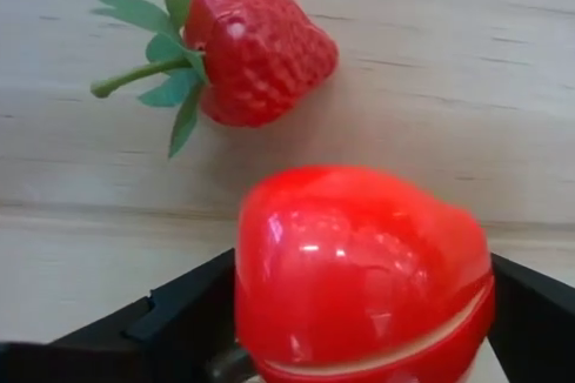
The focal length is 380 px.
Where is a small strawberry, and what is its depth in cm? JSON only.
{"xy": [248, 58], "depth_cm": 7.4}
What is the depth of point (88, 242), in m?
0.113
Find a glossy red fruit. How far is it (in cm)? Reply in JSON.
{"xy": [363, 300], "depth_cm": 6.8}
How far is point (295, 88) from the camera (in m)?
0.084
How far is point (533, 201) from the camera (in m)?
0.111
